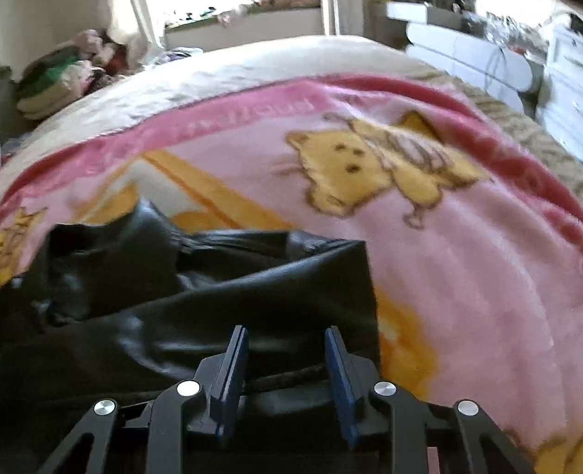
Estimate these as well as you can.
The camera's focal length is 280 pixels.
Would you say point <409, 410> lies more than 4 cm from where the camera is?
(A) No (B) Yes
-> B
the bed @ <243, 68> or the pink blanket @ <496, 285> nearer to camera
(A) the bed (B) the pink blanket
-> B
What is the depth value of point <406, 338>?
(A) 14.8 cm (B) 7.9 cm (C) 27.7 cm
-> A
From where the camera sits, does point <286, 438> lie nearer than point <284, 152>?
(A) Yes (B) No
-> A
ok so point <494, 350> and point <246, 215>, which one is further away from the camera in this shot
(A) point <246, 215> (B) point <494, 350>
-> A
